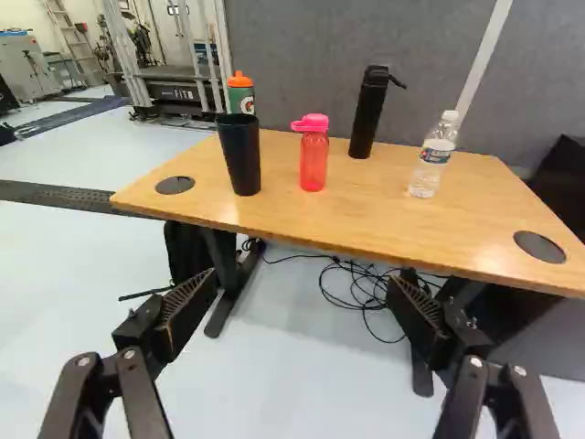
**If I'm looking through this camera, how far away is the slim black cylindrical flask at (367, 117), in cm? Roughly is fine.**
The distance from the camera to the slim black cylindrical flask at (367, 117) is 64 cm.

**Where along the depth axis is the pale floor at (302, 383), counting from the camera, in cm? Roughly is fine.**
From the lens, the pale floor at (302, 383) is about 83 cm away.

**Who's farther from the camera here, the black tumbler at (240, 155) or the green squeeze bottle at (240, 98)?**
As for the black tumbler at (240, 155) and the green squeeze bottle at (240, 98), the farther away is the green squeeze bottle.

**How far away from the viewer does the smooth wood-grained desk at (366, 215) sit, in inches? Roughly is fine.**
The estimated depth of the smooth wood-grained desk at (366, 215) from the camera is 20 in.

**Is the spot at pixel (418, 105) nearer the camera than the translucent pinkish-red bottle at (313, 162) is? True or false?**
false

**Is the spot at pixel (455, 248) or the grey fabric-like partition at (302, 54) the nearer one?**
For the spot at pixel (455, 248) versus the grey fabric-like partition at (302, 54), closer to the camera is the spot at pixel (455, 248).

